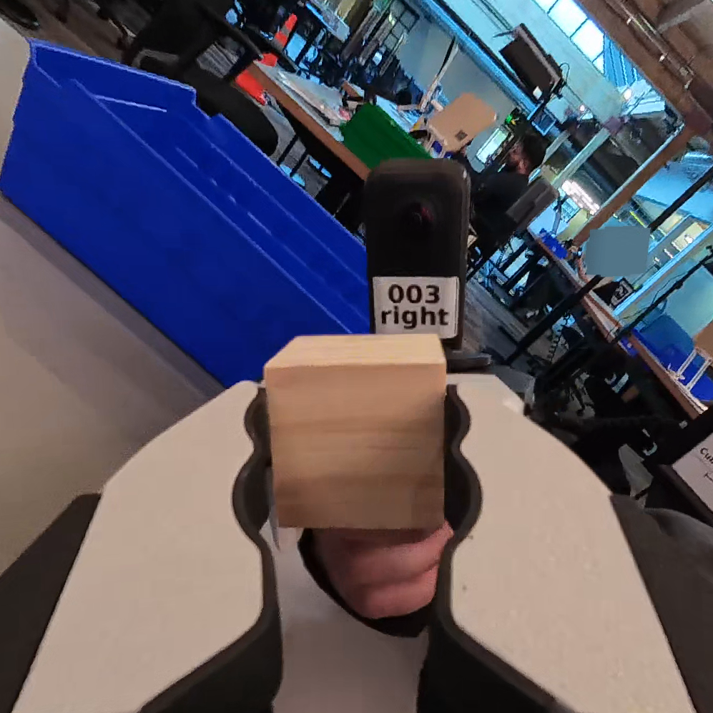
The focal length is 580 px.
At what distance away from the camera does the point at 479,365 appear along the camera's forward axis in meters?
0.235

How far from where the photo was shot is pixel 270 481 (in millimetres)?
135

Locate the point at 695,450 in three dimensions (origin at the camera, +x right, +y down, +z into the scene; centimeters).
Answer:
(41.6, 11.8, 68.8)

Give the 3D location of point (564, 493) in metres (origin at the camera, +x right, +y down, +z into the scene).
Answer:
(0.034, 0.023, 0.090)

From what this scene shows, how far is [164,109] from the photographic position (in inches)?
21.85

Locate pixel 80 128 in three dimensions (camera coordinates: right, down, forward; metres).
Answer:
(-0.173, -0.140, 0.388)

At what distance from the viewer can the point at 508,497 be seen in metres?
0.089

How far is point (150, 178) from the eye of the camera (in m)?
0.386

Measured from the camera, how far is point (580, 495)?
8.9 centimetres

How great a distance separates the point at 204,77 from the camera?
2298 millimetres

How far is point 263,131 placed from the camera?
2.418 m

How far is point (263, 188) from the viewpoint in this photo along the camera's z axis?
580mm
